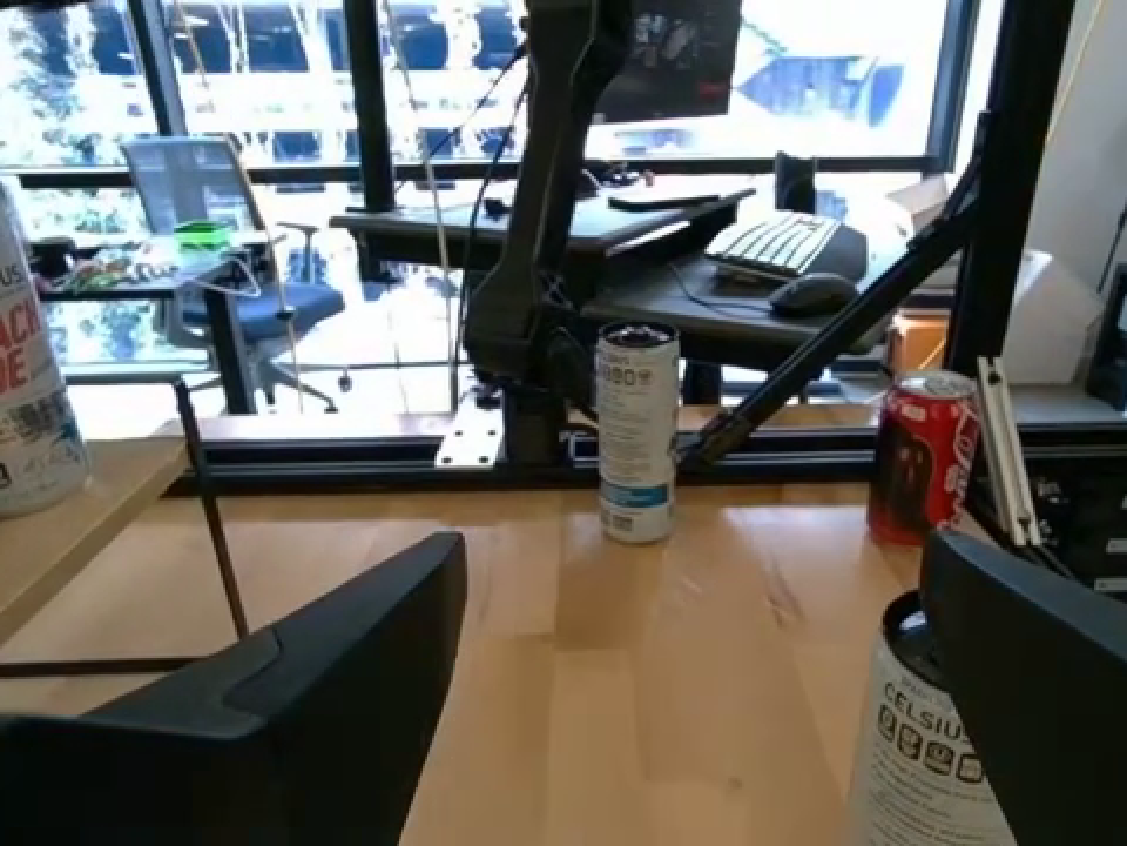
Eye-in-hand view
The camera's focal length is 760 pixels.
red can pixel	(923, 459)
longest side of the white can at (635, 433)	16.1 centimetres
